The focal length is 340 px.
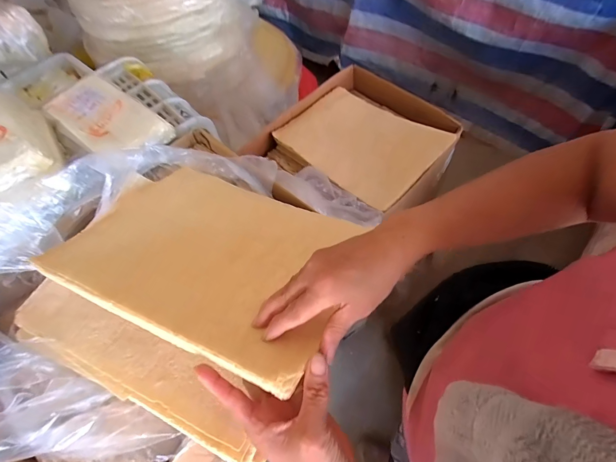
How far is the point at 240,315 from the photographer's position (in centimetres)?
35.2

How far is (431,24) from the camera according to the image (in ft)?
6.309

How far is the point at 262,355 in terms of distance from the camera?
0.298 meters

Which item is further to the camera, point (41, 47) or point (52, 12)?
point (52, 12)

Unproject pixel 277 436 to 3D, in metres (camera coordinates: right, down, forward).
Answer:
(-0.024, 0.161, 0.265)

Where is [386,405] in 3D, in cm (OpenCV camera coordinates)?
(26.1, 58.3, 113.0)

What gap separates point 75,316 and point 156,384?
179 mm

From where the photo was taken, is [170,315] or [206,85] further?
[206,85]

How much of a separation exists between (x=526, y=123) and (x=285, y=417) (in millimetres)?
2151

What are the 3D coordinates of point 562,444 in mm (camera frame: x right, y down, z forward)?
(123, 103, 164)

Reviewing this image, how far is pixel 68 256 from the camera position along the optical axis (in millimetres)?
437

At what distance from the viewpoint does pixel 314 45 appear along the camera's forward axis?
8.157ft

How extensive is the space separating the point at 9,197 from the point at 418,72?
2.177 m

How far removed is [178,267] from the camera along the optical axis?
43.1 centimetres

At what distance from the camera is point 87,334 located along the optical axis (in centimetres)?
46.5

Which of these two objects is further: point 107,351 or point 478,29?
point 478,29

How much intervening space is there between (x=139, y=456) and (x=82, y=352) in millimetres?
154

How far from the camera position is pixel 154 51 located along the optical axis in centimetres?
116.6

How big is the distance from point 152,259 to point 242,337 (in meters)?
0.199

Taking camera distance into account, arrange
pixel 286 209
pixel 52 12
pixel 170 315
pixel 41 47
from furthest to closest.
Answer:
pixel 52 12 > pixel 41 47 > pixel 286 209 > pixel 170 315

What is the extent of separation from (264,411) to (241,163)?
1.360 ft

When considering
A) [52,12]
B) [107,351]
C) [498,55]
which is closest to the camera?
[107,351]

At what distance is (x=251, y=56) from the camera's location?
5.048 feet
